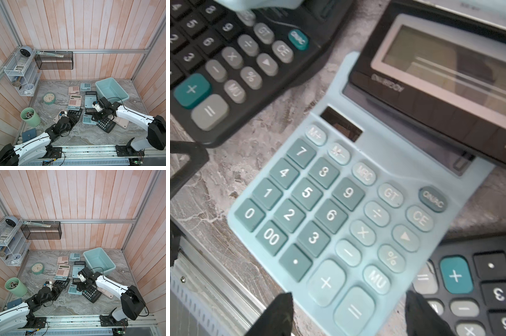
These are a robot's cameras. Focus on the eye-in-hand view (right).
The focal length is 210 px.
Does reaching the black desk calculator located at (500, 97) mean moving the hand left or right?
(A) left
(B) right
B
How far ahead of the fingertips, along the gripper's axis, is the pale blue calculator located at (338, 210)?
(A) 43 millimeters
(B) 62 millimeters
A
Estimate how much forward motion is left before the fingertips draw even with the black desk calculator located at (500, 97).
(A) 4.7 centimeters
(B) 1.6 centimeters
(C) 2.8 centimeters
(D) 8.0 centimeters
A
